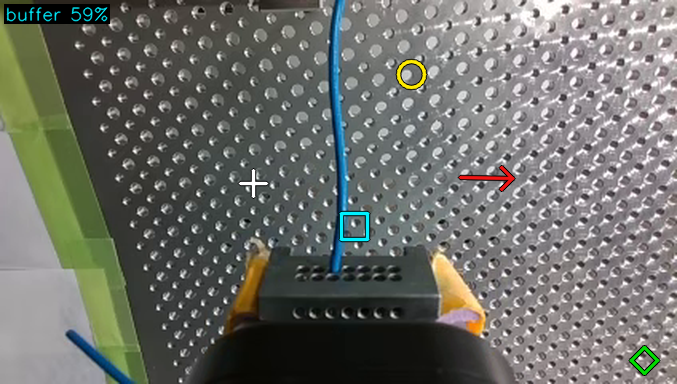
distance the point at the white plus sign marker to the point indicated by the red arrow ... 20.4 cm
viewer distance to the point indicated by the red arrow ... 37.6 cm
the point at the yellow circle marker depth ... 34.9 cm
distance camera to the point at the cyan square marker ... 39.4 cm
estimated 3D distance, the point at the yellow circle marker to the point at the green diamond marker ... 33.7 cm
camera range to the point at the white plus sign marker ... 38.1 cm
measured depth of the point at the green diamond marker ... 43.7 cm
